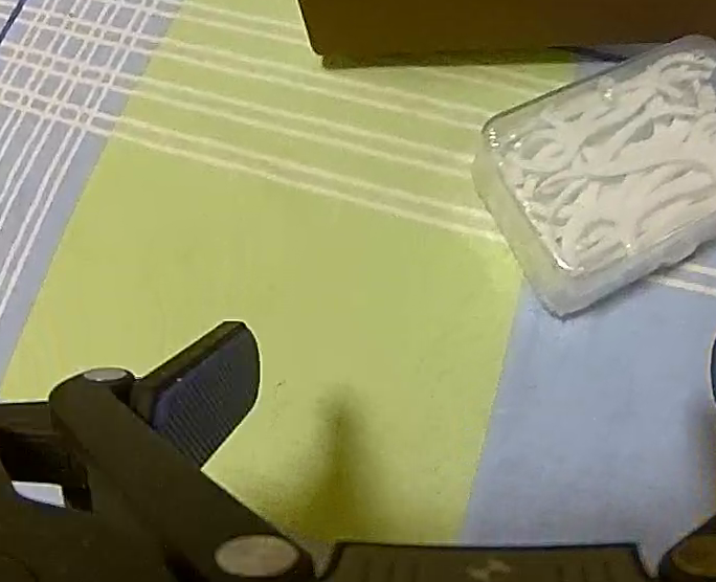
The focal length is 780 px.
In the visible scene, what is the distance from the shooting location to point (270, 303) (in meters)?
0.230

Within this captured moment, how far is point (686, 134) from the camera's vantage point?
20.6cm

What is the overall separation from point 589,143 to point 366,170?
0.229 ft

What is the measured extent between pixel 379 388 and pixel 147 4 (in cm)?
16.6

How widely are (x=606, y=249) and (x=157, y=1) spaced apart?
0.185 meters

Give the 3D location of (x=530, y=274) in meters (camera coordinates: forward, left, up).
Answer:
(0.209, -0.047, 0.004)

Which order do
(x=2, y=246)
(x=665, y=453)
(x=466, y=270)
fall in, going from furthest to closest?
(x=2, y=246) → (x=466, y=270) → (x=665, y=453)

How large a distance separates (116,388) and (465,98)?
0.559 ft

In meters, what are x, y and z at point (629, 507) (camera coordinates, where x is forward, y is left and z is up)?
(0.198, -0.071, -0.061)

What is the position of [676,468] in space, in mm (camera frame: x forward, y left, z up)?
(200, -85, -52)

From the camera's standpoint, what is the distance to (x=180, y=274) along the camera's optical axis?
9.29 inches

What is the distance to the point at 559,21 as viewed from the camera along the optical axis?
224 mm

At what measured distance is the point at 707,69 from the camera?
0.211 metres

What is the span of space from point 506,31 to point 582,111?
0.133ft

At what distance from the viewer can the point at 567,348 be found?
21.5 centimetres

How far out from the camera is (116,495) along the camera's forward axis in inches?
3.17

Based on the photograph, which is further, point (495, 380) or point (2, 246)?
point (2, 246)

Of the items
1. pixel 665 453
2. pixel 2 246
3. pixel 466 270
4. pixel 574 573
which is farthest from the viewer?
pixel 2 246

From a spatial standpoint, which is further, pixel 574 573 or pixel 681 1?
pixel 681 1

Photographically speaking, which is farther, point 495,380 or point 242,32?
point 242,32

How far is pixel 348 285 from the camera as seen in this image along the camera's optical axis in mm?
229

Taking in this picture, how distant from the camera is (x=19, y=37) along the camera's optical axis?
27.5cm
